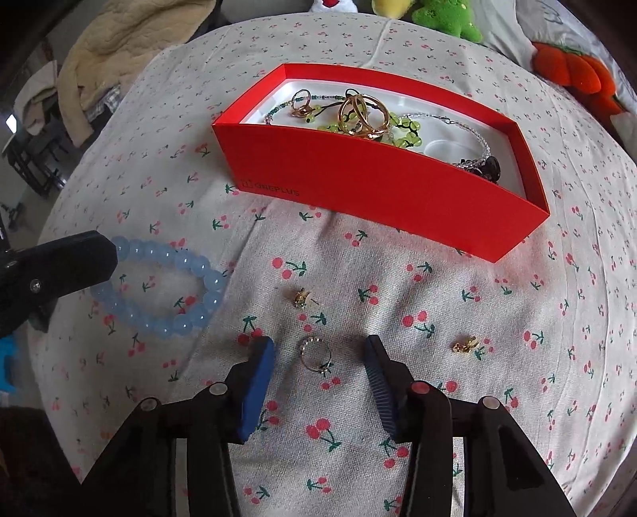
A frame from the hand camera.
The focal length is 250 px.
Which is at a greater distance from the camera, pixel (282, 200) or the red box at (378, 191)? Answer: Pixel (282, 200) is deeper.
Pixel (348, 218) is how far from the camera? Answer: Around 140 mm.
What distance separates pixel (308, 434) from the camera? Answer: It's roughly 99 mm from the lens.
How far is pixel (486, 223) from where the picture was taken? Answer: I'd say 101 mm.
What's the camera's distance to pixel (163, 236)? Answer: Maybe 143 mm.
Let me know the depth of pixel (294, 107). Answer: Pixel (294, 107) sits about 133 mm away.
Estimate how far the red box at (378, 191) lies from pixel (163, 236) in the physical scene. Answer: 141 mm
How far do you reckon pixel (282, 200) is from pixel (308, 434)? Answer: My estimate is 133 mm.
